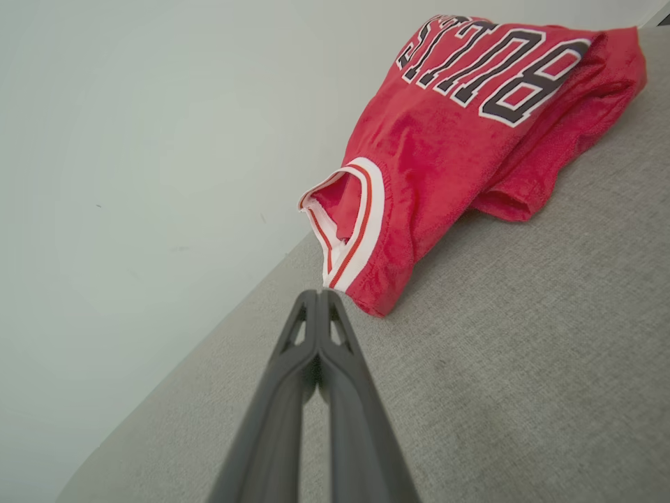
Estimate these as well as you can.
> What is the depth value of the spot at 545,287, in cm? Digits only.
18.4
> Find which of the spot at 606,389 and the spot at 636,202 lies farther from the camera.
spot at 636,202
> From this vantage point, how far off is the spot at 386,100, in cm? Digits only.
24.2
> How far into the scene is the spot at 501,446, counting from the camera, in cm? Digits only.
15.3
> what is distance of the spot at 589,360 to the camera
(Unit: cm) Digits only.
15.1
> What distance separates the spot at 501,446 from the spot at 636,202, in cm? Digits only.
14.3
